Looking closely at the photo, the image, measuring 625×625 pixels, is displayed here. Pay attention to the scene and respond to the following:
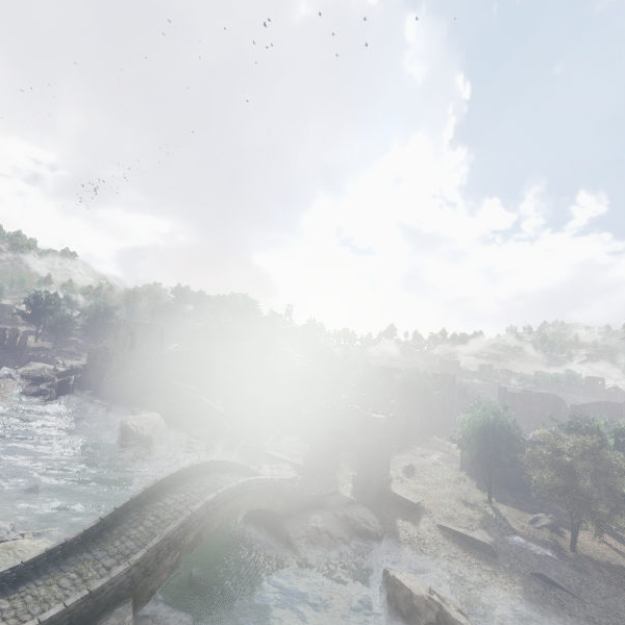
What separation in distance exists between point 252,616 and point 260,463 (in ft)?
58.2

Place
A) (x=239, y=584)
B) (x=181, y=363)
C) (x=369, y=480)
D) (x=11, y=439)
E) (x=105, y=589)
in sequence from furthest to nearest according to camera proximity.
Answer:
(x=181, y=363)
(x=11, y=439)
(x=369, y=480)
(x=239, y=584)
(x=105, y=589)

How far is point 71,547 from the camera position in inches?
574

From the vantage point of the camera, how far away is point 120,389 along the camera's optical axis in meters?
48.5

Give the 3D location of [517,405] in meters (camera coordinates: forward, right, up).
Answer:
(67.00, 41.71, -19.40)

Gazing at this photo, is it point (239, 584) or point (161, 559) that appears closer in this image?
point (161, 559)

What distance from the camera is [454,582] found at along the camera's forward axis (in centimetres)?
1945

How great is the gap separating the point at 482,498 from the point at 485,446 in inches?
183

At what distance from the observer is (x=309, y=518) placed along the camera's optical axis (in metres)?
21.6

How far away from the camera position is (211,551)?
1975 cm

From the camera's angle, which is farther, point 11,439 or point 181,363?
point 181,363

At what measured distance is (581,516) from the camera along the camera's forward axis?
21555mm

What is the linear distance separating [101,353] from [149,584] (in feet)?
152

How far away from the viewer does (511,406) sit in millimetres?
67874

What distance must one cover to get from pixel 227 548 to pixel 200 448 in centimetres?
1658

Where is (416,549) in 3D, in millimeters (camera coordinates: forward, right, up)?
(21745, 6912, -15918)

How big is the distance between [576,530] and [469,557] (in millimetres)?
8374

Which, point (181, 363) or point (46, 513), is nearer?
point (46, 513)

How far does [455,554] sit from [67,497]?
87.8 feet

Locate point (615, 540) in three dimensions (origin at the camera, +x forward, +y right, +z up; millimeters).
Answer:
(26882, 25059, -19004)

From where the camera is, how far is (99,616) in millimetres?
12066

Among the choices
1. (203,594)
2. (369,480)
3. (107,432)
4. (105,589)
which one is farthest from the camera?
(107,432)

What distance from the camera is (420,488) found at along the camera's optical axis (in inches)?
1178
